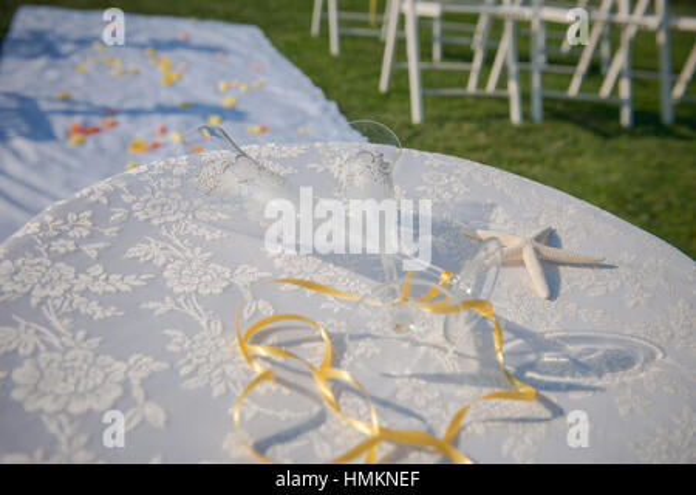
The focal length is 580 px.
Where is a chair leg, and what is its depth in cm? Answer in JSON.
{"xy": [514, 73], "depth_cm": 234.3}
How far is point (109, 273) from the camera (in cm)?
80.2
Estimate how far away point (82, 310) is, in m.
0.752
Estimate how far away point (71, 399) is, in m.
0.663
